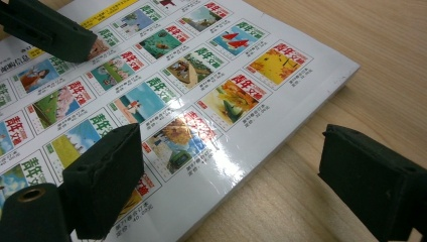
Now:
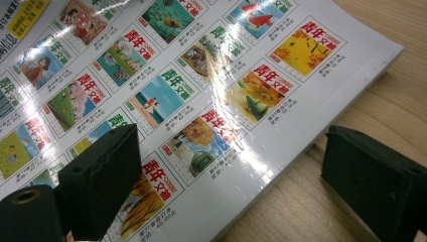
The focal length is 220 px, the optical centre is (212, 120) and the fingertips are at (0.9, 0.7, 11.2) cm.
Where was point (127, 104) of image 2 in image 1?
[110, 105]
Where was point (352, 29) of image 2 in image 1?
[319, 47]
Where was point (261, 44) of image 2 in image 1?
[238, 59]
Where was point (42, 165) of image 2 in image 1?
[14, 160]
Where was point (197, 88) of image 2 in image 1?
[179, 93]
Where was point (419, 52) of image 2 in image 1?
[372, 71]
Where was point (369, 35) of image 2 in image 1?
[332, 53]
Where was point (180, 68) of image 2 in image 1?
[165, 76]
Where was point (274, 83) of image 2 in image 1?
[249, 90]
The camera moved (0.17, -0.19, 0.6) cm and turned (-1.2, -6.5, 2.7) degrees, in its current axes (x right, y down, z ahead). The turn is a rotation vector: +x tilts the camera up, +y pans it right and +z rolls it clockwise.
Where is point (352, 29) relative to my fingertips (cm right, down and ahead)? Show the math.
Same point in image 1: (319, 47)
Lens distortion: small
Without the rotation = (319, 47) rotated by (1.2, 6.5, -2.7) degrees = (349, 31)
Parallax in x = 349 − 352 = -3 px, too small to triangulate
Depth ≈ 11.5 cm
Right of the camera = (x − centre x) × depth ÷ focal length = (352 − 212) × 11.5 ÷ 220 = 7.3 cm
Down from the camera = (y − centre y) × depth ÷ focal length = (29 − 120) × 11.5 ÷ 220 = -4.8 cm
From the fingertips = (right, down, depth) − fingertips = (7.3, -4.8, 11.5) − (0.9, 0.7, 11.2) = (6.4, -5.5, 0.3) cm
Between the fingers? no
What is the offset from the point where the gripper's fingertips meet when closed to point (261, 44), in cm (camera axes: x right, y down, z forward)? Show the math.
Same point in image 1: (238, 59)
Lens distortion: small
Without the rotation = (238, 59) rotated by (1.2, 6.5, -2.7) degrees = (261, 51)
Parallax in y = 51 − 44 = 7 px, too small to triangulate
Depth ≈ 12.1 cm
Right of the camera = (x − centre x) × depth ÷ focal length = (261 − 212) × 12.1 ÷ 220 = 2.7 cm
Down from the camera = (y − centre y) × depth ÷ focal length = (44 − 120) × 12.1 ÷ 220 = -4.2 cm
From the fingertips = (right, down, depth) − fingertips = (2.7, -4.2, 12.1) − (0.9, 0.7, 11.2) = (1.8, -4.9, 0.9) cm
Between the fingers? no
